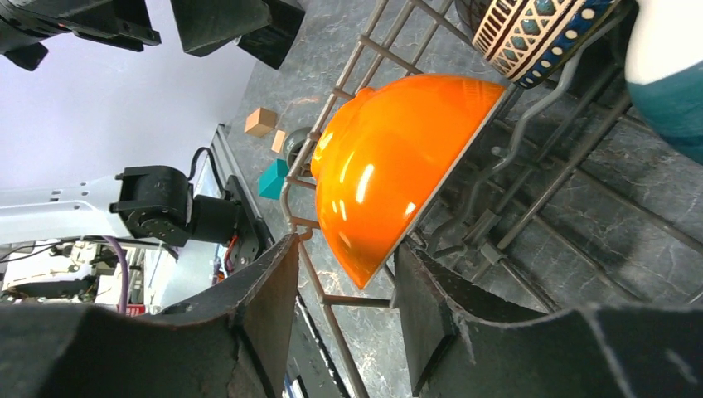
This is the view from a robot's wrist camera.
- the spot at (481, 125) observed depth (mm): 127
- the spot at (459, 191) distance from viewpoint (mm): 225
- camera distance the spot at (73, 219) minus the spot at (323, 144) (mm): 234
- spatial distance the spot at (252, 246) to the spot at (481, 125) (mm): 372
- farther target (the spot at (252, 246), the spot at (565, 19)): spot at (252, 246)
- the spot at (211, 81) distance from lens (mm): 687
